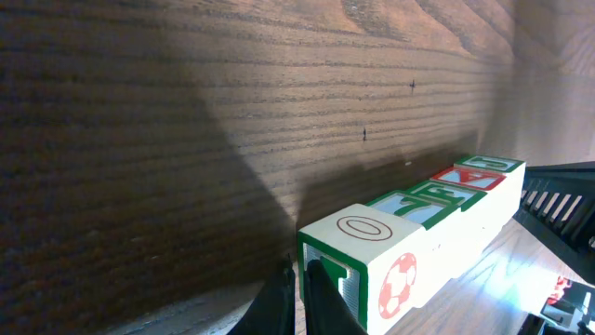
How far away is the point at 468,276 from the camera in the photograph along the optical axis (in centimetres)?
23.9

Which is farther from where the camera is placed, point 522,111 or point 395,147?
point 522,111

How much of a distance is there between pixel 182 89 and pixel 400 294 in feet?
0.269

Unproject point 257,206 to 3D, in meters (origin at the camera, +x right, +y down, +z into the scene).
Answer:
(-0.012, 0.011, 0.088)

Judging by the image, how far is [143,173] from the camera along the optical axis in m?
0.066

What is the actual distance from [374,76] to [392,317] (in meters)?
0.083

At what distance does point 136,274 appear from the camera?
2.71 inches

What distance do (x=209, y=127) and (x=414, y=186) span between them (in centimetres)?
9.9

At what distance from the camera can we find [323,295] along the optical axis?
0.226ft

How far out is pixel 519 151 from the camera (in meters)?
0.276

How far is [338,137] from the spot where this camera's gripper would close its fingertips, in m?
0.048

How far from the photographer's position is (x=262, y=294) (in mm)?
70

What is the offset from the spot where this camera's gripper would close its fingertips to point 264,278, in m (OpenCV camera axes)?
(-0.010, 0.001, 0.000)

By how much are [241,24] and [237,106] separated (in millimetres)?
20

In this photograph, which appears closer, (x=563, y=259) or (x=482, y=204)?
(x=482, y=204)

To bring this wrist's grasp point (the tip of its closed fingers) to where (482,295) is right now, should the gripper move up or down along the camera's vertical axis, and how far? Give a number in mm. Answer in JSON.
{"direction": "down", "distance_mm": 85}

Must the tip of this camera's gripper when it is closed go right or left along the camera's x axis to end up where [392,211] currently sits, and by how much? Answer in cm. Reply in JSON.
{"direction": "right", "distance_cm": 3.5}

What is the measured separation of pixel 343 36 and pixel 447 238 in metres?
0.078

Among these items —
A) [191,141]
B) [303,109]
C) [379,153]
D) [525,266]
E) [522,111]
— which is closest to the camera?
[191,141]

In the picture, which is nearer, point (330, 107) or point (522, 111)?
point (330, 107)

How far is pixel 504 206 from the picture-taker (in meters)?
0.150

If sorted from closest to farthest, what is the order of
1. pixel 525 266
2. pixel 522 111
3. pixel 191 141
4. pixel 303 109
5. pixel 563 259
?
pixel 191 141 → pixel 303 109 → pixel 563 259 → pixel 522 111 → pixel 525 266

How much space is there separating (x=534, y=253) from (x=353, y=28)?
19.23 inches

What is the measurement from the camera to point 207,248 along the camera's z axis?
0.262ft

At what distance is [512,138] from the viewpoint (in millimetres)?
254

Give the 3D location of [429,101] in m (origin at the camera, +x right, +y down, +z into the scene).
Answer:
(0.063, -0.032, 0.146)

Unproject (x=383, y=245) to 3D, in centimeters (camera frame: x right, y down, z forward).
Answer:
(2.3, 2.2, 8.5)
